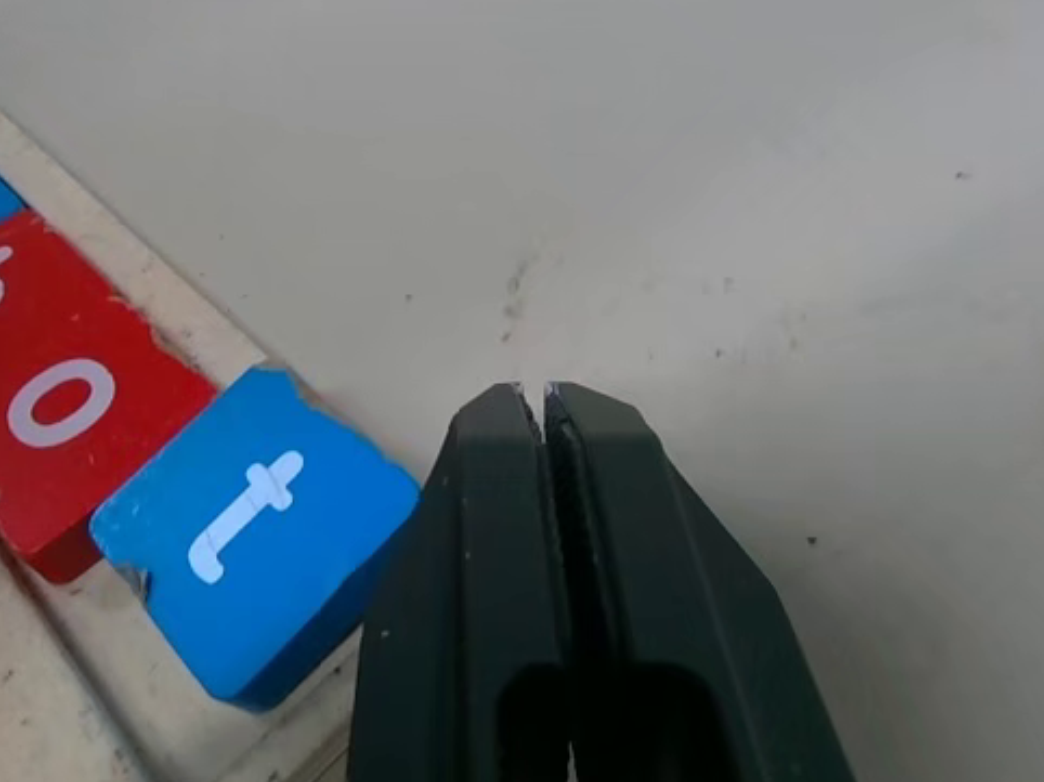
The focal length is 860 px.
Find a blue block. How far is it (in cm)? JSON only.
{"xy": [254, 529], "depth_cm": 10.0}
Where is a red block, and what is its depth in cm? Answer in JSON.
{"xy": [42, 384], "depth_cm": 11.9}
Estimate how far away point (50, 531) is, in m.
0.102
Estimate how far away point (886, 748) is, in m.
0.088
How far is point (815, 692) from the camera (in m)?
0.061
